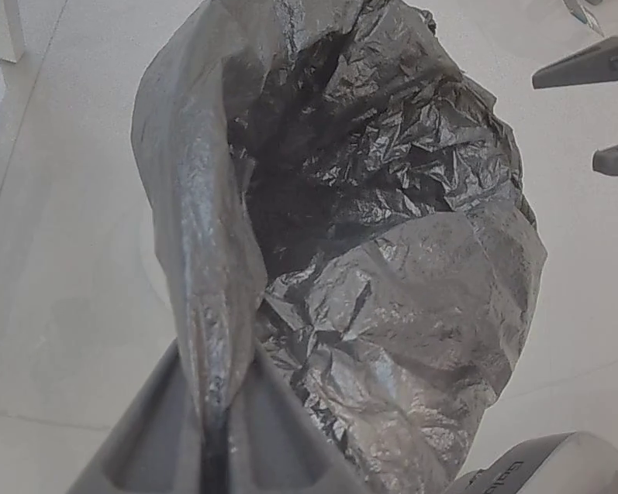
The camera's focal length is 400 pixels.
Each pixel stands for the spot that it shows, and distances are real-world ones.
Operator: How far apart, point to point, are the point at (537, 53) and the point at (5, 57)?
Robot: 1.124 m.
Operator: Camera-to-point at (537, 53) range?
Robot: 0.900 m.
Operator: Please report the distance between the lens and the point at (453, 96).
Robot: 0.238 m.
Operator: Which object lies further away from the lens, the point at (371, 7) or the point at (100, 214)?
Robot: The point at (100, 214).
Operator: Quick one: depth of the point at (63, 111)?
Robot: 0.340 m.
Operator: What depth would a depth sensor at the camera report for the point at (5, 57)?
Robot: 0.302 m.
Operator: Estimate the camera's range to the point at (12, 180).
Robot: 0.309 m.
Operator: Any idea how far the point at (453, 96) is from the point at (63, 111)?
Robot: 0.359 m.
